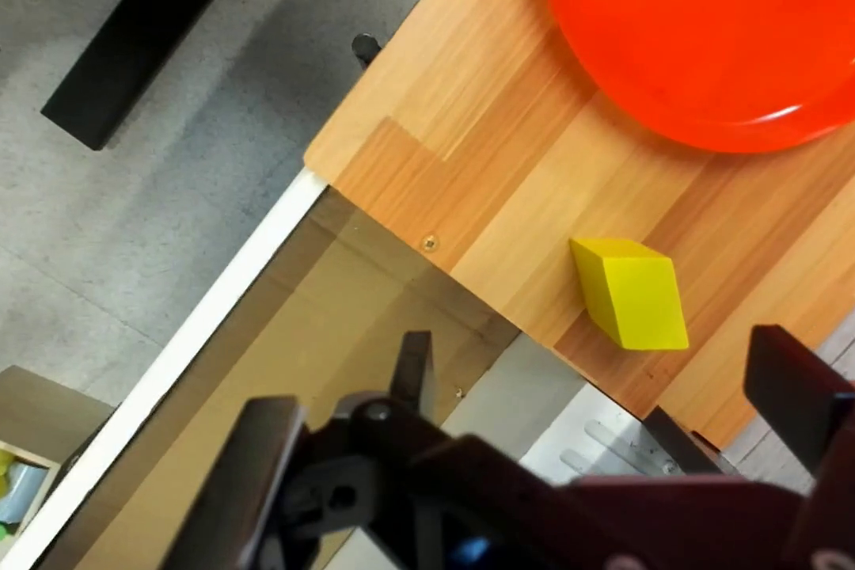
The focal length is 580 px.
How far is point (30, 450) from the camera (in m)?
0.687
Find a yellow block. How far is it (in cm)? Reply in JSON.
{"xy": [625, 274], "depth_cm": 23.5}
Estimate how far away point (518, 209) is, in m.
0.259
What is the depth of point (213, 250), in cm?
80.3
